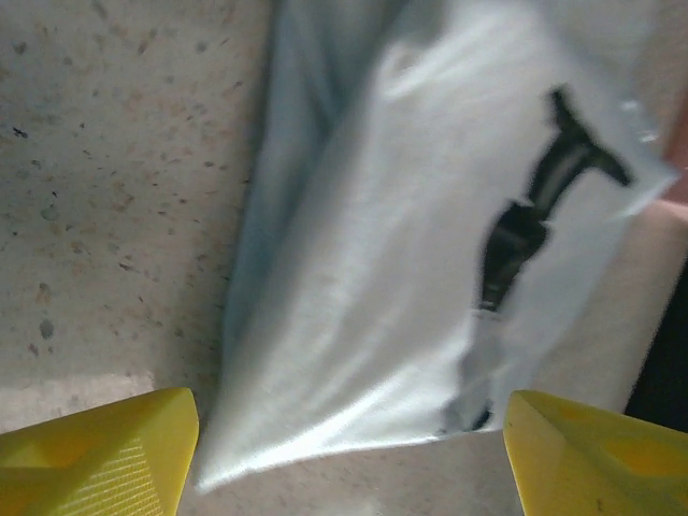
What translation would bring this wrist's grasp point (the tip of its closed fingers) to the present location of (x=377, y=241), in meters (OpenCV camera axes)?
(0.010, -0.040, 0.046)

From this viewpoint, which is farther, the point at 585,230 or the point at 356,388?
the point at 585,230

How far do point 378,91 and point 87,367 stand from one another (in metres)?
0.120

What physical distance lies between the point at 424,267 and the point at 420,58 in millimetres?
74

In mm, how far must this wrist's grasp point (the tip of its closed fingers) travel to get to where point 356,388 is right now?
69

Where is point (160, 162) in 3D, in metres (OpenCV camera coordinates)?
(-0.054, -0.028, 0.122)

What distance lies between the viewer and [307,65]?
0.140m

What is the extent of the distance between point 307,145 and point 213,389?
9.8 centimetres

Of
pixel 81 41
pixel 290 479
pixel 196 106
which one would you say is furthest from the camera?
pixel 290 479

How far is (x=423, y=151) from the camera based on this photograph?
13.6cm

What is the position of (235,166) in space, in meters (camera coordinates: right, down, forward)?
(-0.035, -0.030, 0.136)

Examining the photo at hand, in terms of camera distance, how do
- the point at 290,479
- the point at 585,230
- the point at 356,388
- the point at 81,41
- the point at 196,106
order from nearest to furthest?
1. the point at 81,41
2. the point at 196,106
3. the point at 356,388
4. the point at 290,479
5. the point at 585,230

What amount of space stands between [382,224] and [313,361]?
0.052 m

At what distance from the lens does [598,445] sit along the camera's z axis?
0.217ft

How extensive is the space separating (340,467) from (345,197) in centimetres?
16.5

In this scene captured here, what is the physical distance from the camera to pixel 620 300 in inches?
17.22

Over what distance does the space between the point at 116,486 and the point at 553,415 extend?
7.5 centimetres

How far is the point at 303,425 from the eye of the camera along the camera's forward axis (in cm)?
15.2

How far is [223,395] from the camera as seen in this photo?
0.138m

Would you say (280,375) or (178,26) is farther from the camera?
(280,375)

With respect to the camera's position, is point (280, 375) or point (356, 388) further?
point (356, 388)

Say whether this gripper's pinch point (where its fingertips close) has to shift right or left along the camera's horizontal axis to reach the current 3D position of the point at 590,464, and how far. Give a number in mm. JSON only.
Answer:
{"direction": "right", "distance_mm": 35}

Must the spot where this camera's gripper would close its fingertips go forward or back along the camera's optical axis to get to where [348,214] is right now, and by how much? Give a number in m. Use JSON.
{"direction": "forward", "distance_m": 0.033}

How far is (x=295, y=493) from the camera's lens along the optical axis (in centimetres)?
20.8

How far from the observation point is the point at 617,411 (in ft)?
1.960

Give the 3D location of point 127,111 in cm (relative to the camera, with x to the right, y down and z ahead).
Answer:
(-5.9, -4.0, 11.3)

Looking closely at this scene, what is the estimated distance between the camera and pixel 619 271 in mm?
405
